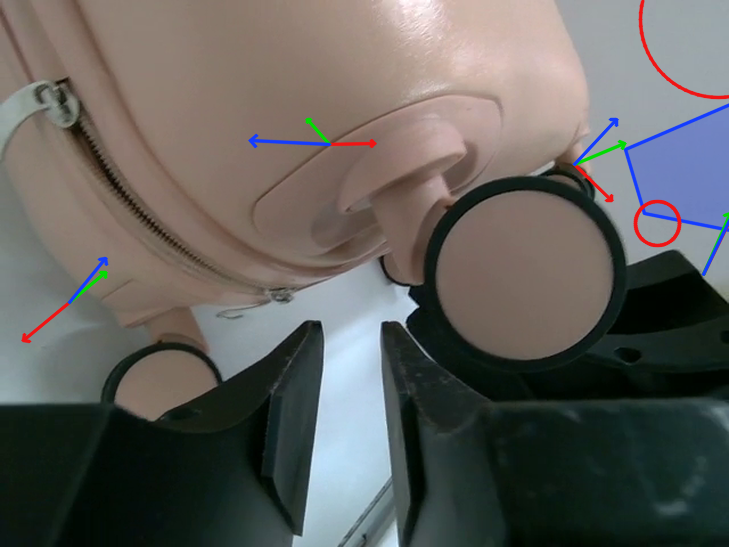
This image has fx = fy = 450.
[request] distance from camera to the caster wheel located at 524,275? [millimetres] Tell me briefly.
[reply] About 122 mm.
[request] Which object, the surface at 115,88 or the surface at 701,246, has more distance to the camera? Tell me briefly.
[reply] Probably the surface at 701,246.
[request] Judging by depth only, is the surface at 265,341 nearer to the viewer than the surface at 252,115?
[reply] Nope.
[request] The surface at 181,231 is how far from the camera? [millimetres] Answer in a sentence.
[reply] The depth is 157 mm.
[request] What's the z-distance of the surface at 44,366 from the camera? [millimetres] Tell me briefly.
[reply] Depth: 219 mm.
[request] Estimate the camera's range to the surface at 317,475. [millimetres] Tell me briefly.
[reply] About 330 mm from the camera.
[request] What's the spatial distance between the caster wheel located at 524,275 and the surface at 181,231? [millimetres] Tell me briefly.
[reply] Just about 115 mm.
